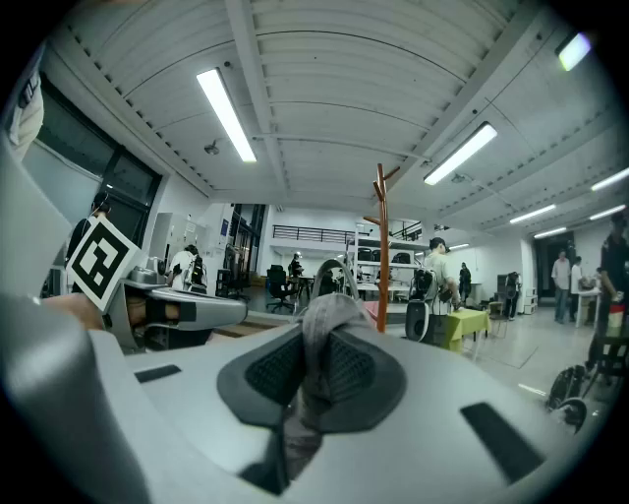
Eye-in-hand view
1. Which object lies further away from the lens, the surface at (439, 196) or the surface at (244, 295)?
surface at (244, 295)
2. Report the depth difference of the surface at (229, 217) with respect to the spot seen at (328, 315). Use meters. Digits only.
3.77
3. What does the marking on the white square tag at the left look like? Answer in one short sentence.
It is a black and white blocky pattern, like a fiducial marker.
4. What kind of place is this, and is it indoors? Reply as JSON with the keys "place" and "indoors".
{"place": "large open workshop or lab-like room", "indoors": true}
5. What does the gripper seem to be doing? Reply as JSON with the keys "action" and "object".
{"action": "gripping or holding", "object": "greyish piece of fabric"}
